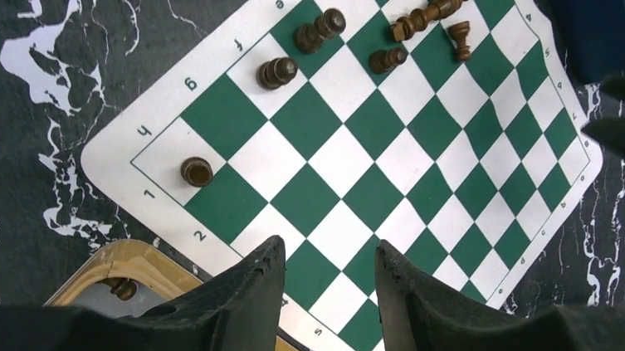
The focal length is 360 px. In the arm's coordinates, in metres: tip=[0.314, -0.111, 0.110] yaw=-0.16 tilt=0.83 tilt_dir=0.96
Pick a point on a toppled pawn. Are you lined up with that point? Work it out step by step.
Toppled pawn: at (277, 70)
Spot straight below the gripper: (267, 210)
Error right in the image ~ -0.002 m
Error up in the image ~ 0.081 m
Image right, in the arm's axes = (cos(yaw), sin(yaw)) = (cos(-0.16), sin(-0.16)) = (0.987, -0.159)
Image up, in the arm's axes = (-sin(yaw), cos(yaw)) = (0.159, 0.987)
Move = error right * image right + error up * image up = -0.002 * (0.987, -0.159) + 0.081 * (0.159, 0.987) = (0.011, 0.080) m
Target = tip + move = (0.314, -0.111) + (0.011, 0.080) = (0.325, -0.031) m
Distance to move = sqrt(0.011**2 + 0.080**2) = 0.081 m
Lined up (within 0.02 m)? 0.081 >= 0.02, so no
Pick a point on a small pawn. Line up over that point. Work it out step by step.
Small pawn: at (385, 60)
Spot straight below the gripper: (267, 210)
Error right in the image ~ 0.076 m
Error up in the image ~ 0.096 m
Image right, in the arm's axes = (cos(yaw), sin(yaw)) = (cos(-0.16), sin(-0.16)) = (0.987, -0.159)
Image up, in the arm's axes = (-sin(yaw), cos(yaw)) = (0.159, 0.987)
Move = error right * image right + error up * image up = 0.076 * (0.987, -0.159) + 0.096 * (0.159, 0.987) = (0.090, 0.083) m
Target = tip + move = (0.314, -0.111) + (0.090, 0.083) = (0.404, -0.028) m
Distance to move = sqrt(0.090**2 + 0.083**2) = 0.122 m
Lined up before moving (within 0.02 m)? 0.122 >= 0.02, so no
